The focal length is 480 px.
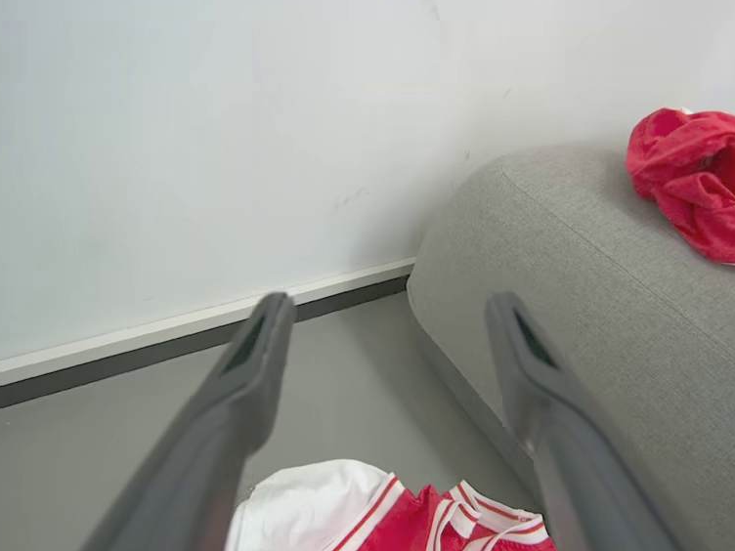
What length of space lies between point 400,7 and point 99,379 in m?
0.550

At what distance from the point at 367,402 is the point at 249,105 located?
0.404 metres

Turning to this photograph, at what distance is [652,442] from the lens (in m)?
0.391

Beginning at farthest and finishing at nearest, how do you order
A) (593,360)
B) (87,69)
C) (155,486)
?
(593,360) > (87,69) > (155,486)

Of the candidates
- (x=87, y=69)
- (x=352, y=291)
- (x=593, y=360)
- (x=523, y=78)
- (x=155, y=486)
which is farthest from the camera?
(x=352, y=291)

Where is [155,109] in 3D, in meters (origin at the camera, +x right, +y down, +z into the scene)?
(-0.188, -0.148, 0.422)

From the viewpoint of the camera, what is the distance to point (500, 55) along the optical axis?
0.601m

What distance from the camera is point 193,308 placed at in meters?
0.604

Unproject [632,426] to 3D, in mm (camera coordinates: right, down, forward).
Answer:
(229, 131, 403)

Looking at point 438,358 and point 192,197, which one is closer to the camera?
point 192,197

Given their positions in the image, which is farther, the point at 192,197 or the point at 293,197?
the point at 293,197

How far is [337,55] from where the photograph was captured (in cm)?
48.1

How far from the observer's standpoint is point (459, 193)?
21.96 inches

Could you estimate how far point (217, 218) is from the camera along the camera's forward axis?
0.535 metres

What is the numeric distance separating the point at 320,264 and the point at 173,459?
0.616m

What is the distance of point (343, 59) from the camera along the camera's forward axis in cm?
48.8

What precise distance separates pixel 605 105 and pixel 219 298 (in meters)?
0.711

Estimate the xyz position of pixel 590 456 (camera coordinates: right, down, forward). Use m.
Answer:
(0.031, 0.025, 0.066)

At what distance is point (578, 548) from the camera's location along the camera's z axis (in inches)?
2.45

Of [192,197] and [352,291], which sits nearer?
[192,197]

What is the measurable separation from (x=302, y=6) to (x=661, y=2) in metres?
0.605

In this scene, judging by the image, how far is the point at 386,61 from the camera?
1.694ft

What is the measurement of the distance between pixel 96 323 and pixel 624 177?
1.983ft
